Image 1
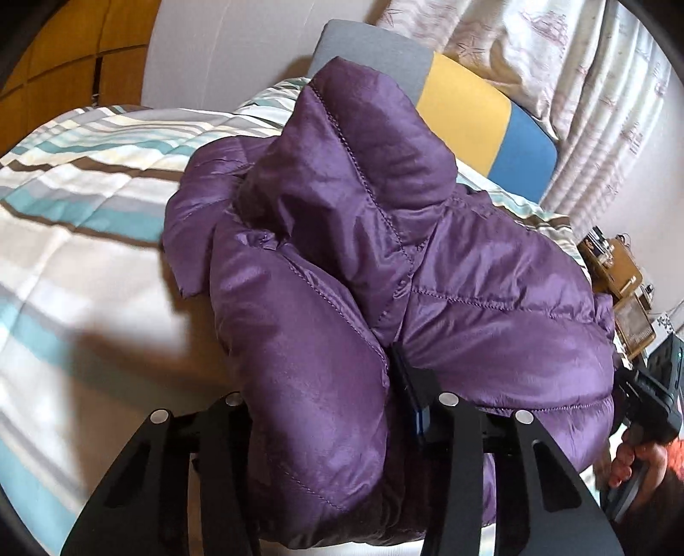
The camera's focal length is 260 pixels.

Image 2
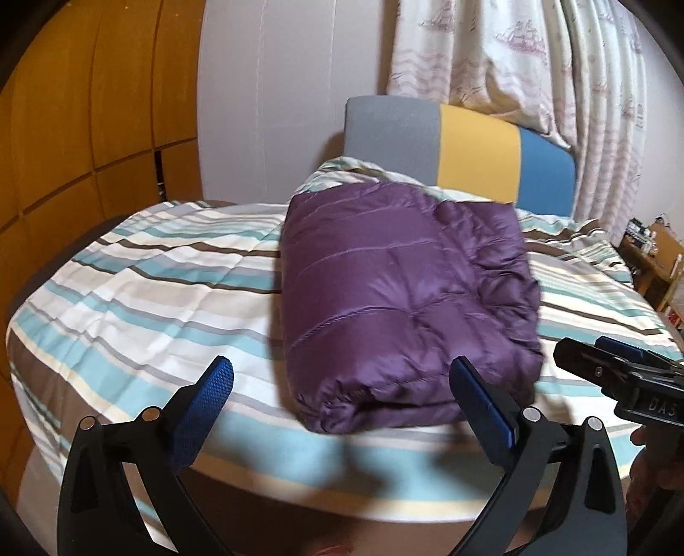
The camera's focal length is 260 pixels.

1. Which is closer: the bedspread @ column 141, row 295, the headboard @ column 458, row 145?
bedspread
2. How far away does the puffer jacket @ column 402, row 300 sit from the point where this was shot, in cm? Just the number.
17.4
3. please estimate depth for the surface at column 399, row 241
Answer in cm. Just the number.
21.8
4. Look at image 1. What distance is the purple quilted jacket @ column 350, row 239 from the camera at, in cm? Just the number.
10.3
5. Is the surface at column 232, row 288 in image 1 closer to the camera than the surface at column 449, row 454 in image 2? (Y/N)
Y
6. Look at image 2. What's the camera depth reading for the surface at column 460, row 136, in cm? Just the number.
85.3
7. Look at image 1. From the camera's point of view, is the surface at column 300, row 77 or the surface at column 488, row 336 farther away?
surface at column 300, row 77
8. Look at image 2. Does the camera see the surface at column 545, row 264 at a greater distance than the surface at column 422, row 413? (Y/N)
Y
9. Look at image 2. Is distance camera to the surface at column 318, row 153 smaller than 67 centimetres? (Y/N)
N
